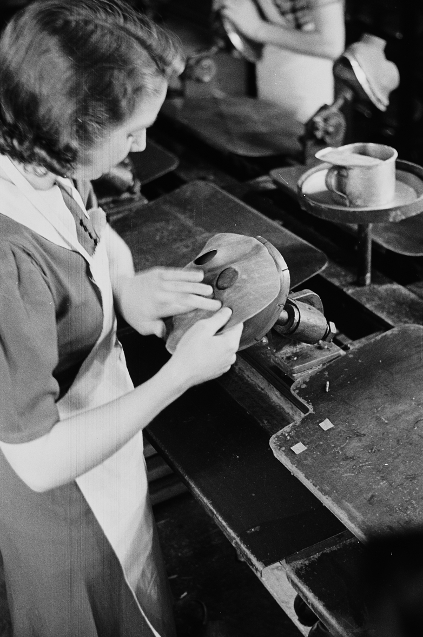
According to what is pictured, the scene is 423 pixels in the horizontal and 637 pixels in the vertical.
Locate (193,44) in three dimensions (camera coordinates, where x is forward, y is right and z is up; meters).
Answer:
(3.66, -0.09, 1.42)

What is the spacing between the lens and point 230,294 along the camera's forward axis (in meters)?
1.21

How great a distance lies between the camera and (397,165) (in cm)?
188

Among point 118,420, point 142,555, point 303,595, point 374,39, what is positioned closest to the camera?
point 118,420

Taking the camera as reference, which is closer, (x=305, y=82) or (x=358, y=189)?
(x=358, y=189)

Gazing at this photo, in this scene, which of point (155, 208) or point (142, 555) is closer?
point (142, 555)

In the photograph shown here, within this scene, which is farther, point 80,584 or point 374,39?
point 374,39

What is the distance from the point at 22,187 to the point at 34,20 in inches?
9.7

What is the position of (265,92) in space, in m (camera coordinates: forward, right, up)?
(3.10, 0.24, 0.99)

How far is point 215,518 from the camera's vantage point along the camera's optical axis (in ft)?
4.68

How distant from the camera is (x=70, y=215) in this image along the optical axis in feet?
3.97

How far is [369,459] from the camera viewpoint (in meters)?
1.22

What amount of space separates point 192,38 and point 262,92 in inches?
37.6

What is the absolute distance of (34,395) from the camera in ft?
3.30

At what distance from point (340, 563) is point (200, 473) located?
14.2 inches

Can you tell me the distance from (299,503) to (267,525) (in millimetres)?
94

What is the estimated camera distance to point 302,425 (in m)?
1.32

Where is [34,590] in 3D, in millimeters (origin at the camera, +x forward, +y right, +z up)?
(1434, -358, -553)

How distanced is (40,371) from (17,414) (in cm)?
7

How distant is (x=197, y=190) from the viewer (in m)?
2.33

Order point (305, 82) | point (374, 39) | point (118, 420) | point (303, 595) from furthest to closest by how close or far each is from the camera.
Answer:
point (305, 82), point (374, 39), point (303, 595), point (118, 420)

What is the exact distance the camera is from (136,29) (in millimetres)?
1015

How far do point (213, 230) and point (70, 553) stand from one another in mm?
1040
